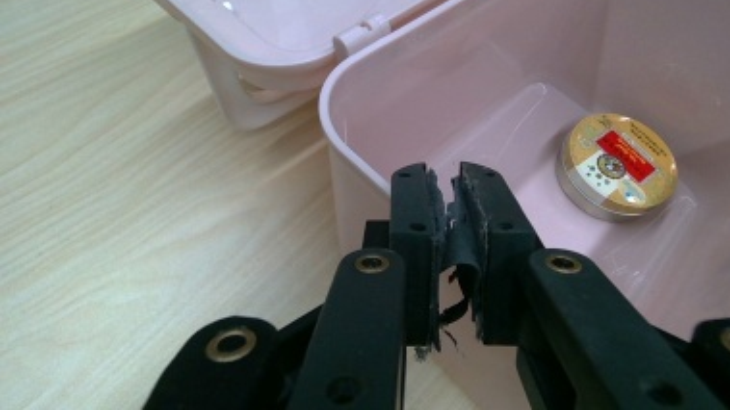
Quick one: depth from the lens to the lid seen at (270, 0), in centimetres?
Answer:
19.4
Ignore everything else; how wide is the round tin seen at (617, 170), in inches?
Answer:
2.7
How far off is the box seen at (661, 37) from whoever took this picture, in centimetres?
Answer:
24.0
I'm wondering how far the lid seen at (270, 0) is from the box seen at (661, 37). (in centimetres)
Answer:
21.6
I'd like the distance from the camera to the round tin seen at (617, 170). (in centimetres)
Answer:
25.5
